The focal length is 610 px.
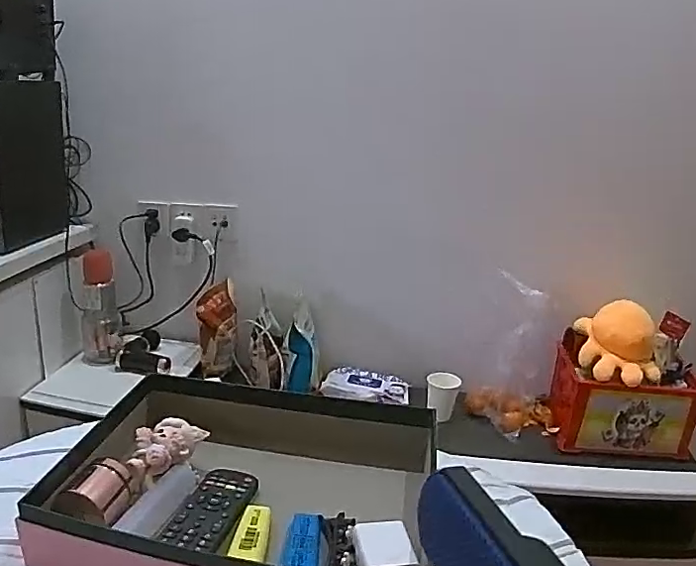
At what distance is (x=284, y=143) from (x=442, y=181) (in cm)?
35.7

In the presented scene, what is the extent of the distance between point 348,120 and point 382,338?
49.1cm

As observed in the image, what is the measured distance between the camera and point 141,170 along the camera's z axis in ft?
4.546

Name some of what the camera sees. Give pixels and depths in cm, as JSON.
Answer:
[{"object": "black remote", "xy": [208, 508], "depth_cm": 44.0}, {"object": "white charger", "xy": [386, 549], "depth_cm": 40.4}, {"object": "grey tube", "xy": [151, 505], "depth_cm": 42.4}, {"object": "blue block", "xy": [300, 542], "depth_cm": 41.5}, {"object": "pink figurine", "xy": [166, 443], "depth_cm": 47.7}, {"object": "yellow block", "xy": [250, 532], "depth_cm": 41.9}]

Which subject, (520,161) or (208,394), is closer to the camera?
(208,394)

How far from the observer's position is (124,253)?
4.657 ft

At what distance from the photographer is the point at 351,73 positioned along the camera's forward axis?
1.278 meters

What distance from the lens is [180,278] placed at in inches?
55.78

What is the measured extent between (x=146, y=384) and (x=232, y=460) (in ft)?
0.372

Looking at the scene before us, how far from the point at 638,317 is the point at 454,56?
65.0cm

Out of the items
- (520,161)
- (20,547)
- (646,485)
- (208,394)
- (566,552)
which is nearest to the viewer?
(20,547)

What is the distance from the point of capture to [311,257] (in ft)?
4.548

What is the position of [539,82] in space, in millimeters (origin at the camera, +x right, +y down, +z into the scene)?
(437, -420, 1239)

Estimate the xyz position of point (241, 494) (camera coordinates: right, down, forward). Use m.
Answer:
(-0.079, 0.168, 0.463)

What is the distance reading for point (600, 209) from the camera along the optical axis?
4.212 ft

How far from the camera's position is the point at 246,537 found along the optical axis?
412mm

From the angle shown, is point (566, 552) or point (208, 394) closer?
point (566, 552)

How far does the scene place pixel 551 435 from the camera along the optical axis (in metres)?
1.247
